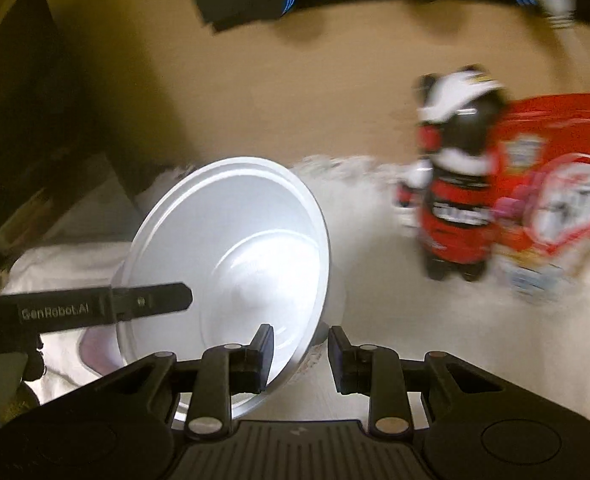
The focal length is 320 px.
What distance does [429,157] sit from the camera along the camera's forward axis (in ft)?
0.862

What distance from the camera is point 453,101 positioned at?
0.682ft

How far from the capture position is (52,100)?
0.290 metres

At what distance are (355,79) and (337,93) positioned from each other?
1.11 inches

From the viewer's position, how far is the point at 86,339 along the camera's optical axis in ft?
1.071

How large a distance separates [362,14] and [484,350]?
0.369m

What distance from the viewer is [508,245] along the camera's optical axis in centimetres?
25.4

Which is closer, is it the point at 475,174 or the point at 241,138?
the point at 475,174

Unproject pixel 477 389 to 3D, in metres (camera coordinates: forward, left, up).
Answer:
(0.066, -0.048, -0.038)

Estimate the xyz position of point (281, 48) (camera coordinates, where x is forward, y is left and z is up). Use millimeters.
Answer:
(311, 15, 216)

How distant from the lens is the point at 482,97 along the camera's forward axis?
0.633 ft

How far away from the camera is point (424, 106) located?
9.17 inches

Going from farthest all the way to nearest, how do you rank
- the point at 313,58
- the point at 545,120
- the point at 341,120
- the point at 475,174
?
1. the point at 341,120
2. the point at 313,58
3. the point at 475,174
4. the point at 545,120

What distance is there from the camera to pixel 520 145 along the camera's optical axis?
192mm

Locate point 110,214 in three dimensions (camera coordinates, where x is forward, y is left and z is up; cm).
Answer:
(40.0, 26.3, 4.0)

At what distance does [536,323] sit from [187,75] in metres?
0.517

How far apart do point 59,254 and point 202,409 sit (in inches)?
24.57

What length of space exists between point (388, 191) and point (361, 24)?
0.688 ft

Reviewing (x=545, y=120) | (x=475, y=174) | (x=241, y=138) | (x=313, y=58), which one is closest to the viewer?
(x=545, y=120)

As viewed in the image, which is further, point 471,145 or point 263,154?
point 263,154

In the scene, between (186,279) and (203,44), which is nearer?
(186,279)

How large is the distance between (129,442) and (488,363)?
330 mm

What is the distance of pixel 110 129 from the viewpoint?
44.3cm
